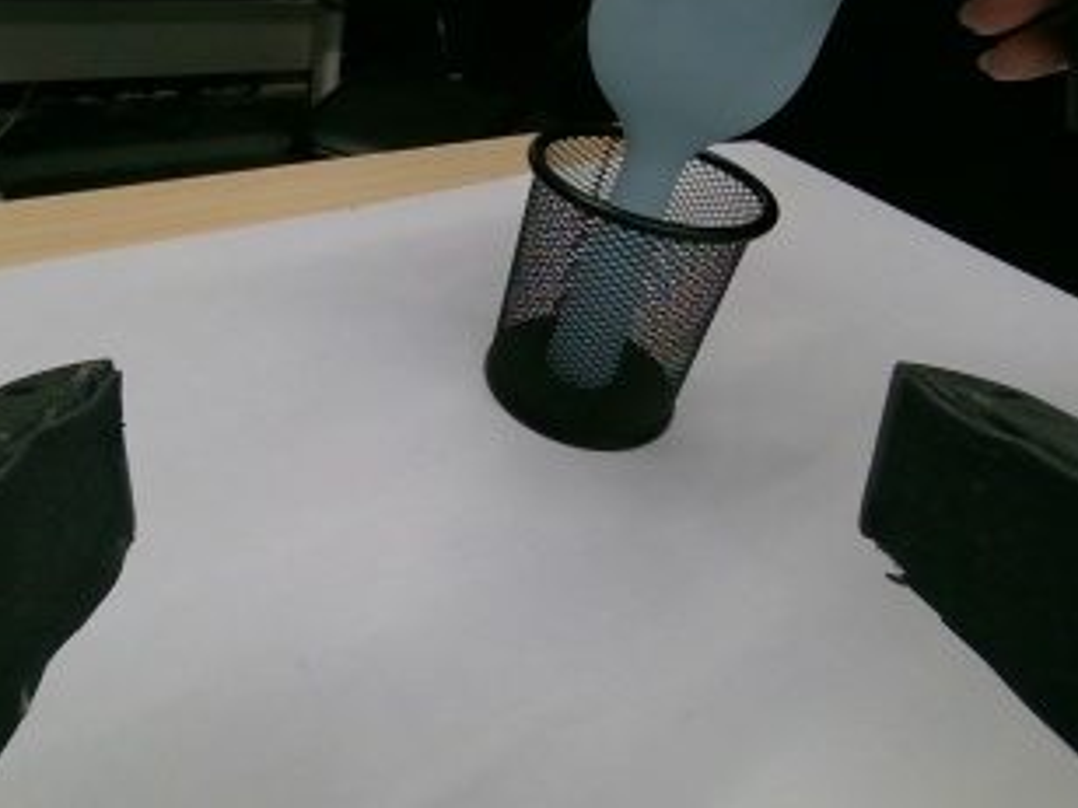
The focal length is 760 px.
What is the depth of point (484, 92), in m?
1.273
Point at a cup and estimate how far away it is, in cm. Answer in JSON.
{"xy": [621, 274], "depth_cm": 25.5}
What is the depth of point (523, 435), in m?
0.302
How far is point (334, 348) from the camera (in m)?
0.325
